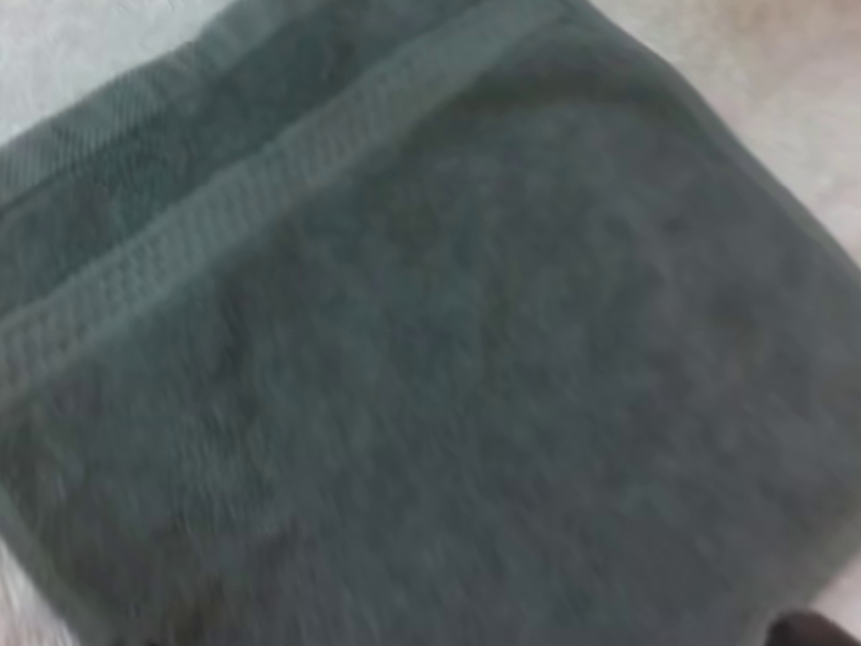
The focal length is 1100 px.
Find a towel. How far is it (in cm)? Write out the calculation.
Position in the image: (417, 309)
Endpoints: (73, 629), (723, 125)
Apparent size = √((723 - 73)² + (629 - 125)²) = 823 px
Real size ≈ 27.1 cm
Distance from the camera = focal length × real size / apparent size = 1100 × 27.1 / 823 = 36.2 cm
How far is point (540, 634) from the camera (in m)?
0.332
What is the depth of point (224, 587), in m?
0.309
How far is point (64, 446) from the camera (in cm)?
30.7
